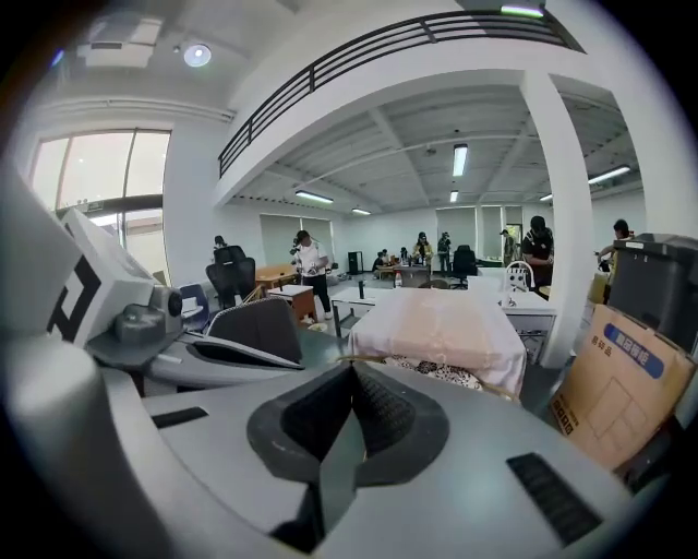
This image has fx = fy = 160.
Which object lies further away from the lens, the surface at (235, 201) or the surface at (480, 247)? The surface at (480, 247)
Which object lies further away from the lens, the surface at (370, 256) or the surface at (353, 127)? The surface at (370, 256)
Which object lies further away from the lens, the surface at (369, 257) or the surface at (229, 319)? The surface at (369, 257)
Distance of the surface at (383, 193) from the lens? 4.28 meters
